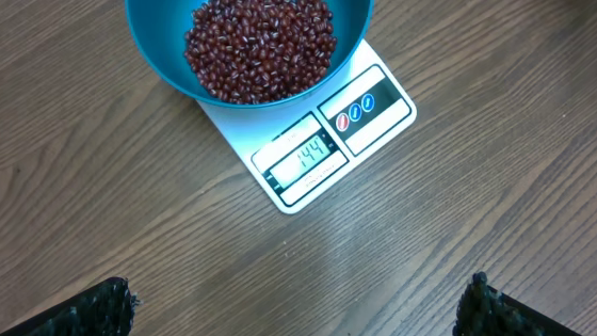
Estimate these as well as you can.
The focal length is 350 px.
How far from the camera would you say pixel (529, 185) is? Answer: About 0.315 metres.
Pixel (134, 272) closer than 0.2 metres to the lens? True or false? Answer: False.
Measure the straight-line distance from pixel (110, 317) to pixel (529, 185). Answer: 0.347 metres or so.
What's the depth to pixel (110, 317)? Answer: It's about 0.085 metres away.
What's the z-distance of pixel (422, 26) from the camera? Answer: Looks like 0.338 metres.
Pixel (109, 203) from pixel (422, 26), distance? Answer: approx 0.340 metres
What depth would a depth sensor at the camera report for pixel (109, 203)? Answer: 0.315 metres, roughly.
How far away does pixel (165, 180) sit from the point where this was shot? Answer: Roughly 0.318 metres from the viewpoint.
